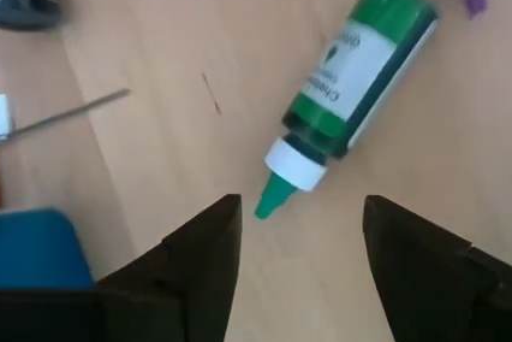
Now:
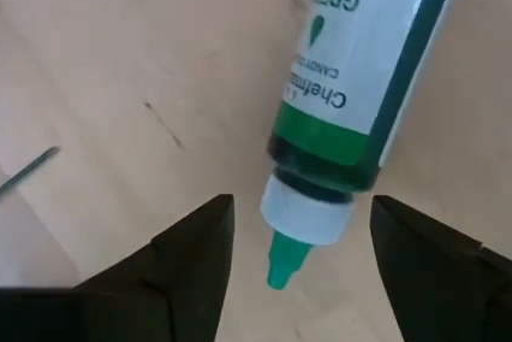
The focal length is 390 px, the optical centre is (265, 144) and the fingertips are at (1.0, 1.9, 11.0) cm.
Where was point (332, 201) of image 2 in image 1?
[315, 160]
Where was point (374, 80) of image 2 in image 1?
[357, 89]
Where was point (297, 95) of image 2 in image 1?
[309, 88]
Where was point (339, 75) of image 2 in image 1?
[337, 81]
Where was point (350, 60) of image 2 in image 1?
[346, 75]
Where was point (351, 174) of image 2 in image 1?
[330, 142]
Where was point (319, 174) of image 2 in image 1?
[311, 138]
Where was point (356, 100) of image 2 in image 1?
[344, 98]
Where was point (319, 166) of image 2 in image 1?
[312, 134]
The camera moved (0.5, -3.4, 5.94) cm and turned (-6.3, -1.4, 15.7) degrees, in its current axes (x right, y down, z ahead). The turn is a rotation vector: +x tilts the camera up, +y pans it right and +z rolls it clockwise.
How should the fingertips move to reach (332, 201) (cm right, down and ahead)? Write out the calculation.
Same point in image 1: (315, 160)
Lens distortion: small
With the camera's turn undone = (315, 160) rotated by (6.3, 1.4, -15.7) degrees = (321, 102)
Disparity in y = 102 - 201 = -99 px
Pixels from centre = 102 - 144 = -42 px
Depth = (focal length * move down - pixels from centre * move ahead) / disparity = (390 * (-3.4) - (-42) * 5.94) / (-99) = (-1326 - (-249.48)) / (-99) = -1076.52 / (-99) = 10.9 cm
Right of the camera = (x - centre x) * depth / focal length = (332 - 265) * 10.9 / 390 = 1.9 cm
Down from the camera = (y - centre y) * depth / focal length = (201 - 144) * 10.9 / 390 = 1.6 cm
From the fingertips = (right, down, depth) - fingertips = (1.9, 1.6, 10.9) - (1.0, 1.9, 11.0) = (0.9, -0.3, -0.1) cm
Between the fingers? yes
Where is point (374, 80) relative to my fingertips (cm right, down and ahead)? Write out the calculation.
Same point in image 1: (357, 89)
Lens distortion: small
With the camera's turn undone = (357, 89) rotated by (6.3, 1.4, -15.7) degrees = (345, 19)
Disparity in y = 19 - 80 = -61 px
Pixels from centre = 19 - 144 = -125 px
Depth = (focal length * move down - pixels from centre * move ahead) / disparity = (390 * (-3.4) - (-125) * 5.94) / (-61) = (-1326 - (-742.5)) / (-61) = -583.5 / (-61) = 9.6 cm
Right of the camera = (x - centre x) * depth / focal length = (374 - 265) * 9.6 / 390 = 2.7 cm
Down from the camera = (y - centre y) * depth / focal length = (80 - 144) * 9.6 / 390 = -1.6 cm
From the fingertips = (right, down, depth) - fingertips = (2.7, -1.6, 9.6) - (1.0, 1.9, 11.0) = (1.7, -3.5, -1.4) cm
Between the fingers? no
